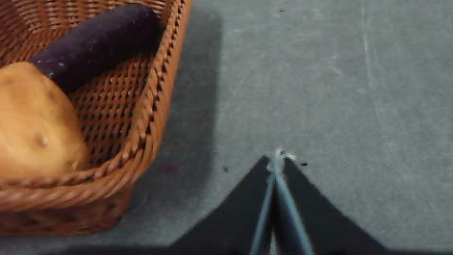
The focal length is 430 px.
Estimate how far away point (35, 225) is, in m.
0.226
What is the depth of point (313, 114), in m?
0.338
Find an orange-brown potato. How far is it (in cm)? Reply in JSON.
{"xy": [23, 125], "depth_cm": 22.5}
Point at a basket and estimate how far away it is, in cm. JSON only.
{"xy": [23, 6], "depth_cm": 40.0}
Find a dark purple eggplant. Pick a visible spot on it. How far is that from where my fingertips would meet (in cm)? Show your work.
Where the fingertips would meet: at (279, 165), depth ≈ 13.4 cm
Dark purple eggplant: at (123, 32), depth ≈ 35.0 cm
Ahead = object depth - fingertip depth = 35.0 - 13.4 = 21.6 cm
Right of the fingertips ≈ -12.6 cm
Down from the fingertips ≈ -6.6 cm
Straight-line distance = √(ahead² + right² + down²) = √(21.6² + (-12.6)² + (-6.6)²) = 25.9 cm
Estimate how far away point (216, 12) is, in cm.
48.2
